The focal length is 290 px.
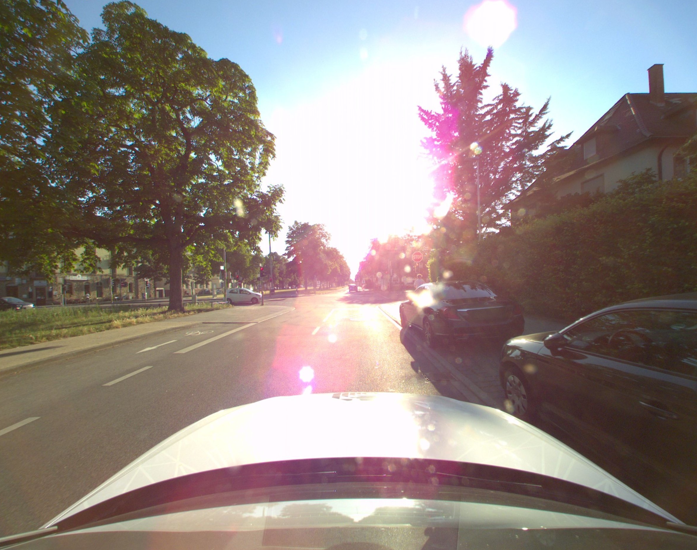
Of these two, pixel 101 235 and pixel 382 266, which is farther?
pixel 382 266

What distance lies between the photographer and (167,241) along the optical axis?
14735 millimetres

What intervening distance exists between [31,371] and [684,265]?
1141 cm

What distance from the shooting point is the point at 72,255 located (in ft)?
49.5

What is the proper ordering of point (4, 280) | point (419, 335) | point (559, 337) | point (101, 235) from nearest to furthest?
point (559, 337) < point (419, 335) < point (101, 235) < point (4, 280)

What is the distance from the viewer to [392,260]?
46829 mm

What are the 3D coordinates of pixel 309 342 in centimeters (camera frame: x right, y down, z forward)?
(-99, 171, 730)

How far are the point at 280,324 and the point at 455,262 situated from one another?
10.6 metres

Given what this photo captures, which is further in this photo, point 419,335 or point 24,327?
point 24,327

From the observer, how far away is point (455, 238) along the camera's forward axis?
18893 millimetres

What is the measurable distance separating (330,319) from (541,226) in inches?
318

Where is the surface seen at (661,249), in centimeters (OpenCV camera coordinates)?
(594, -48, 537)

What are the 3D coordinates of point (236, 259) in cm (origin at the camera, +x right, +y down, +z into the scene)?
(-2799, -388, 7230)

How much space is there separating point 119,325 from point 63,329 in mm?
1796

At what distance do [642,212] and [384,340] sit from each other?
603cm

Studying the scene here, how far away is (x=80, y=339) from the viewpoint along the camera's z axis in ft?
24.8

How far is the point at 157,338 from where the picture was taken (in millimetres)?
8058

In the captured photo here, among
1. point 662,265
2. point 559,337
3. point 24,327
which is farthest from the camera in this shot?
point 24,327

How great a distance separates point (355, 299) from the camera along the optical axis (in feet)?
90.0

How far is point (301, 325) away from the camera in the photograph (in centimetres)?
1013

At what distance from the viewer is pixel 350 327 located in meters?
9.49

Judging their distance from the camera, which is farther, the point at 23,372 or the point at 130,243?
the point at 130,243

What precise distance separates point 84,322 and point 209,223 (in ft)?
22.8
